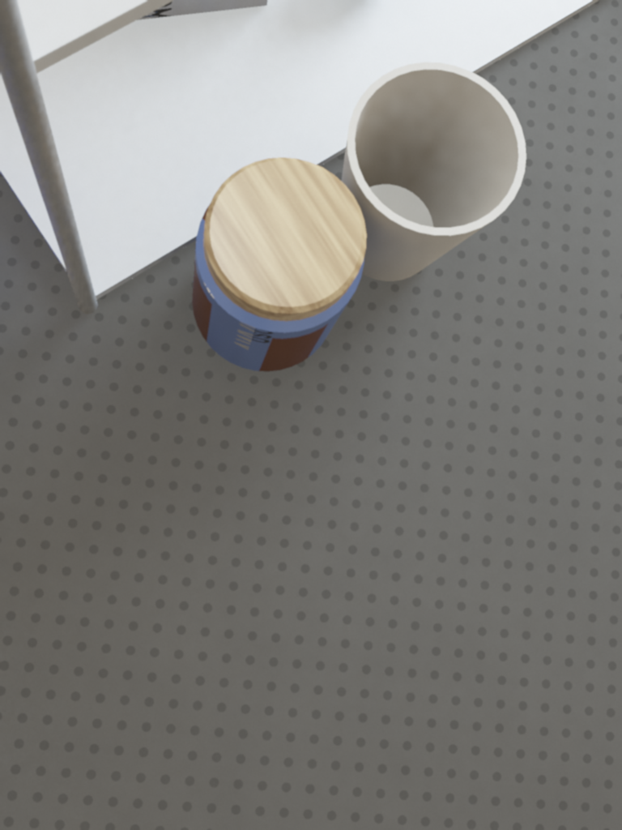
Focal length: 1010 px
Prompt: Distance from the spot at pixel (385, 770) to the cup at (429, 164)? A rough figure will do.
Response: 11in.

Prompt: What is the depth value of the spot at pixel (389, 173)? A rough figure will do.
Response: 19in.

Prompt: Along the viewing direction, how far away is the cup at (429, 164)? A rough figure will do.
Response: 18in.

